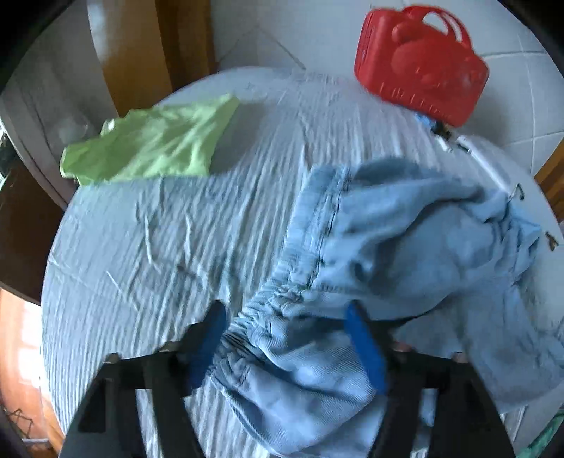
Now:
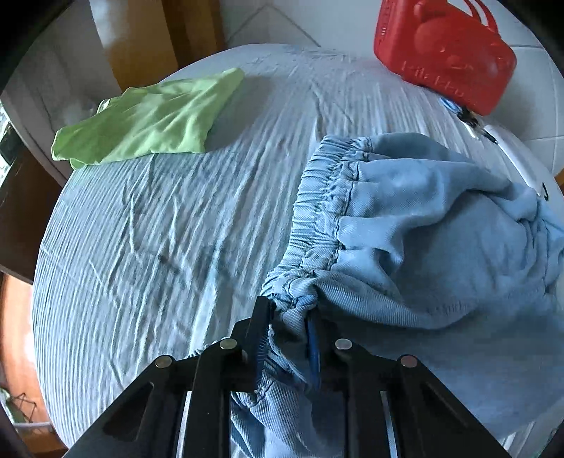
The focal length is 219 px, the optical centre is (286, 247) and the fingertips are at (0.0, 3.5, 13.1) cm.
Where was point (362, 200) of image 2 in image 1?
[341, 225]
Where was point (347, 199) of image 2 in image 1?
[329, 226]
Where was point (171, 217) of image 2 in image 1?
[185, 232]
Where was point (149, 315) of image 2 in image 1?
[169, 315]
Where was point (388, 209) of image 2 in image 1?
[362, 230]
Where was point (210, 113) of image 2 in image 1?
[213, 140]
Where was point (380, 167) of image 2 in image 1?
[356, 200]
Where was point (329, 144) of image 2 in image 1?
[315, 178]
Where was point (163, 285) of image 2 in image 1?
[181, 289]
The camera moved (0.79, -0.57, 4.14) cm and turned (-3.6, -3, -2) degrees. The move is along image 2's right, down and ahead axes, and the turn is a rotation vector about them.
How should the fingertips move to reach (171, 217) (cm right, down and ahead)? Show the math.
Match in image 1: (185, 232)
Lens distortion: too large to triangulate
Depth by eye ~ 17.4 cm
Right of the camera ~ -10.2 cm
Down from the camera ~ -2.6 cm
Offset = (right, down, depth) - fingertips = (-10.2, -2.6, 17.4) - (0.0, 3.5, 13.1) = (-10.2, -6.1, 4.3) cm
If I closed now, would that point be between the fingertips? no
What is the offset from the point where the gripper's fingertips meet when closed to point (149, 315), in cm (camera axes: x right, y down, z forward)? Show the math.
Match in image 1: (169, 315)
Lens distortion: too large to triangulate
Depth by eye ~ 14.1 cm
Right of the camera ~ -10.8 cm
Down from the camera ~ 5.4 cm
Offset = (right, down, depth) - fingertips = (-10.8, 5.4, 14.1) - (0.0, 3.5, 13.1) = (-10.8, 1.9, 1.0) cm
If I closed now, would that point be between the fingertips? no
